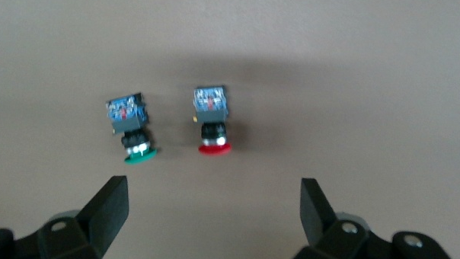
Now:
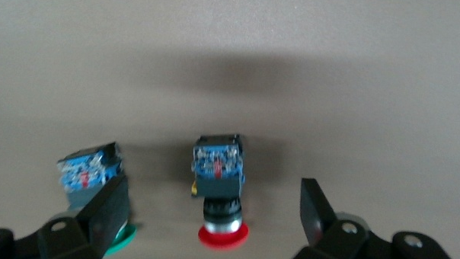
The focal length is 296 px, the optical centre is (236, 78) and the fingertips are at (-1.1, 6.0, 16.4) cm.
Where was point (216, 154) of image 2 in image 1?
[208, 94]
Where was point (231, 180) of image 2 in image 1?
[219, 111]
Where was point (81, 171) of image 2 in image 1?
[121, 108]
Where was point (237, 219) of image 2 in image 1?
[223, 136]
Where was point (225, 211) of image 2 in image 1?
[214, 131]
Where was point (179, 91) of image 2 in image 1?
[183, 65]
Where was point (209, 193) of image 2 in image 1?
[204, 120]
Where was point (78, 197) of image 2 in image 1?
[119, 125]
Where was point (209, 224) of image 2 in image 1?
[205, 140]
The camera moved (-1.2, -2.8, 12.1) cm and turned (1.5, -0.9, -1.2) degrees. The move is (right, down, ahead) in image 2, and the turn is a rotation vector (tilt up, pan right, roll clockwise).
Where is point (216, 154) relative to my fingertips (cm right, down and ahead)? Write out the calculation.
In image 1: (208, 94)
Lens distortion: small
Without the rotation = (208, 94) rotated by (-1.5, 0.9, 1.2) degrees = (212, 101)
Parallax in y = 101 - 154 = -53 px
Pixels from centre = 101 - 78 = 23 px
Depth = (focal length × move down - pixels from centre × move ahead) / parallax = (296 × (-2.8) - 23 × 12.1) / (-53) = (-828.8 - 278.3) / (-53) = -1107.1 / (-53) = 20.9 cm
Right of the camera = (x - centre x) × depth / focal length = (216 - 236) × 20.9 / 296 = -1.4 cm
Down from the camera = (y - centre y) × depth / focal length = (154 - 78) × 20.9 / 296 = 5.4 cm
From the fingertips = (right, down, depth) - fingertips = (-1.4, 5.4, 20.9) - (-1.1, 6.0, 16.4) = (-0.3, -0.6, 4.5) cm
Would closing now pinch that exact spot? no
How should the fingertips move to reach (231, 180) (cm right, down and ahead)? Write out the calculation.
In image 1: (219, 111)
Lens distortion: small
Without the rotation = (219, 111) rotated by (-1.5, 0.9, 1.2) degrees = (223, 119)
Parallax in y = 119 - 180 = -61 px
Pixels from centre = 119 - 78 = 41 px
Depth = (focal length × move down - pixels from centre × move ahead) / parallax = (296 × (-2.8) - 41 × 12.1) / (-61) = (-828.8 - 496.1) / (-61) = -1324.9 / (-61) = 21.7 cm
Right of the camera = (x - centre x) × depth / focal length = (231 - 236) × 21.7 / 296 = -0.4 cm
Down from the camera = (y - centre y) × depth / focal length = (180 - 78) × 21.7 / 296 = 7.5 cm
From the fingertips = (right, down, depth) - fingertips = (-0.4, 7.5, 21.7) - (-1.1, 6.0, 16.4) = (0.7, 1.5, 5.3) cm
Would closing now pinch that exact spot? no
